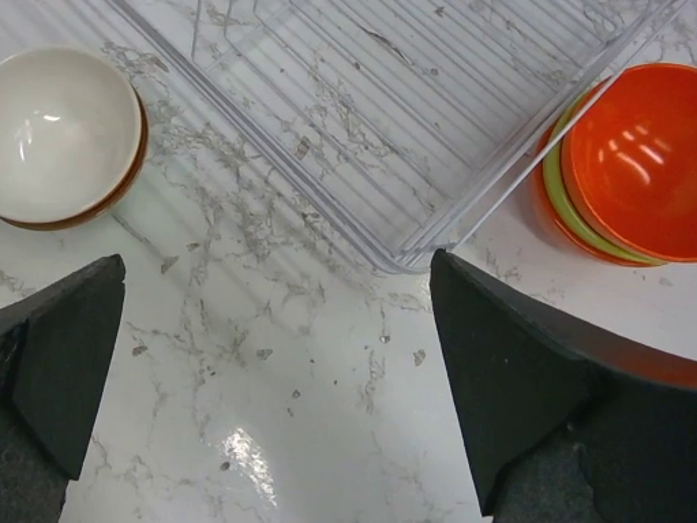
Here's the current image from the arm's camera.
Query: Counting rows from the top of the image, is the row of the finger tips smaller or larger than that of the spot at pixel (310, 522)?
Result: smaller
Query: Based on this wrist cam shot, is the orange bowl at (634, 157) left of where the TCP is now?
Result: no
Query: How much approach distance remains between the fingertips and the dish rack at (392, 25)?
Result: 304 millimetres
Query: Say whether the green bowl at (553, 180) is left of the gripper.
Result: no
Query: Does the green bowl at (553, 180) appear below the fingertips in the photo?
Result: no
